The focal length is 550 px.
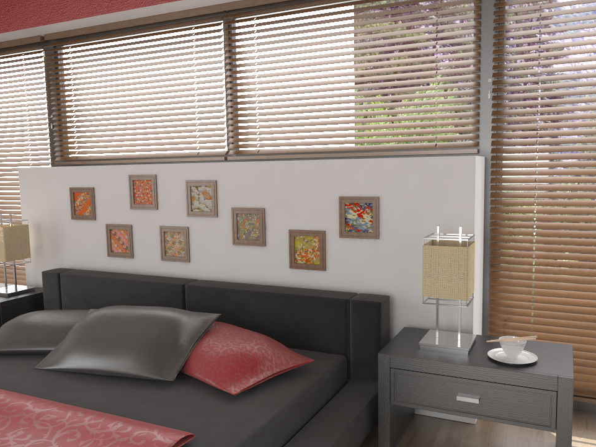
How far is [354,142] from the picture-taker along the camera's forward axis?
9.46ft

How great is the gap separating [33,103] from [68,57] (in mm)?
460

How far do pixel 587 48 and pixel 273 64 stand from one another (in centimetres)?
159

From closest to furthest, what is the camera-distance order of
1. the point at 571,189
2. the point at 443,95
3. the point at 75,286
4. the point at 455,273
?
the point at 455,273 → the point at 571,189 → the point at 443,95 → the point at 75,286

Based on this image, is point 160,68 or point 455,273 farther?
point 160,68

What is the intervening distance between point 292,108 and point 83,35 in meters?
1.63

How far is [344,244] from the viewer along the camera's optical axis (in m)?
2.67

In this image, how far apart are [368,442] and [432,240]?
2.96 ft

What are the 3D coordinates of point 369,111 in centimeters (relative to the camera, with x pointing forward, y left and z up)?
(286, -37, 58)

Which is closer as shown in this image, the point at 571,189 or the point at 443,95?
the point at 571,189

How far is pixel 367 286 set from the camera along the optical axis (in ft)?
8.67

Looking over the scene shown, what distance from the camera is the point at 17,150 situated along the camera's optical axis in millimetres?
4025

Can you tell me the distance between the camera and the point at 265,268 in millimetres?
2881

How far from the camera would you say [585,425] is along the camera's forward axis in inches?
95.3

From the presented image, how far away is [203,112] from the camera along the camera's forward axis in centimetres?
329

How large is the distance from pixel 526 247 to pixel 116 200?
229 cm

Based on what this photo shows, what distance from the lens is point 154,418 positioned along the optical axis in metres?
1.90

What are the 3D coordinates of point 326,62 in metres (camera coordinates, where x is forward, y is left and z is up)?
(2.92, -0.15, 0.85)

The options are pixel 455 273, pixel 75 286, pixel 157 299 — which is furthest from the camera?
pixel 75 286

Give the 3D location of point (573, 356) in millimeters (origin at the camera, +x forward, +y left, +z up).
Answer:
(2517, -1274, -613)

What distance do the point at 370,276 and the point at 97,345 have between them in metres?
1.26

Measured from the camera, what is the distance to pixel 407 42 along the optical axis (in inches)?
109
